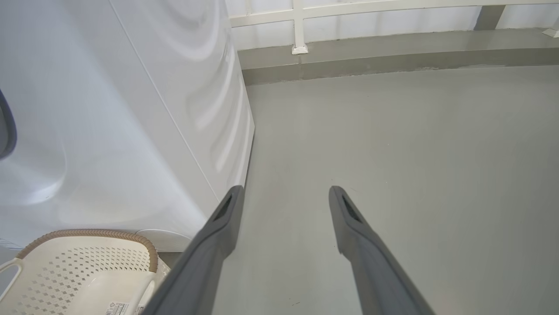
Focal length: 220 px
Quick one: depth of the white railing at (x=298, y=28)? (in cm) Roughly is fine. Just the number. 96
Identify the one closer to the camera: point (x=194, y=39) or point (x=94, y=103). point (x=94, y=103)
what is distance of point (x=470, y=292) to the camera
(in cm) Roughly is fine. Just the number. 38
